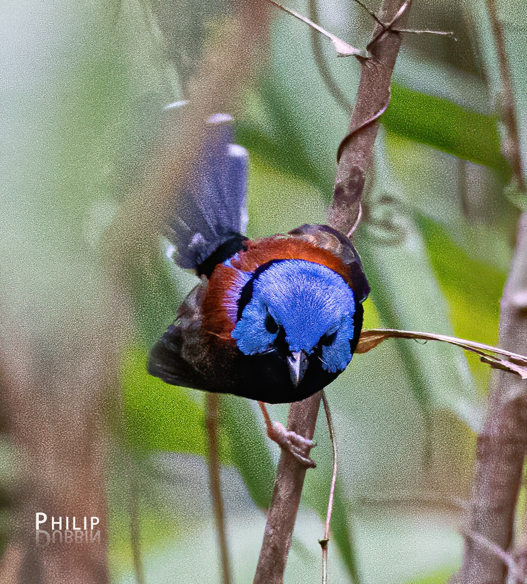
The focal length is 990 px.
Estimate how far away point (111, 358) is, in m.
0.20
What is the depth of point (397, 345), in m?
0.21
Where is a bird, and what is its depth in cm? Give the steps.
Pixel: (255, 295)
Edges: (208, 119), (310, 464)
Apparent size = √((310 − 208)² + (464 − 119)²) = 360 px
Physical size ≈ 7.0 cm
Depth = focal length × physical size ÷ apparent size = 990 × 7.0 ÷ 360 = 19.2 cm
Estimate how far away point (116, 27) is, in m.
0.20
